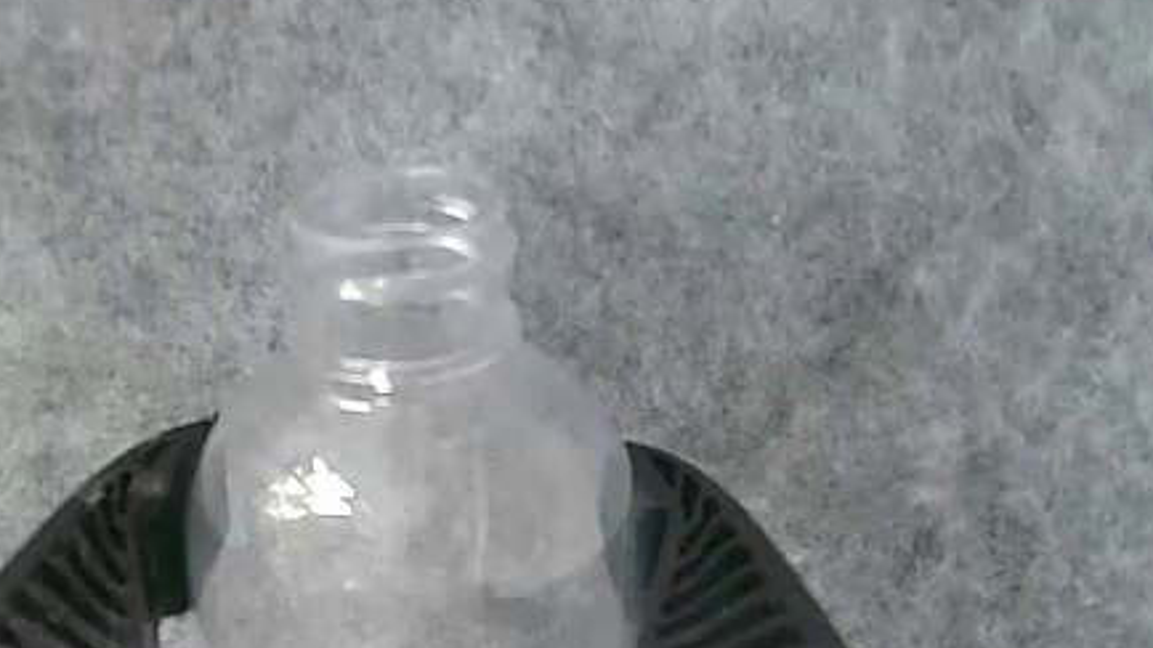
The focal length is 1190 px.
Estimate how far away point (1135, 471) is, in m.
0.196
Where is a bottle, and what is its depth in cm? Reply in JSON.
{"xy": [410, 543], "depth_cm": 12.3}
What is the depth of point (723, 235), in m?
0.191
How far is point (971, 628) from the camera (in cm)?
19.2
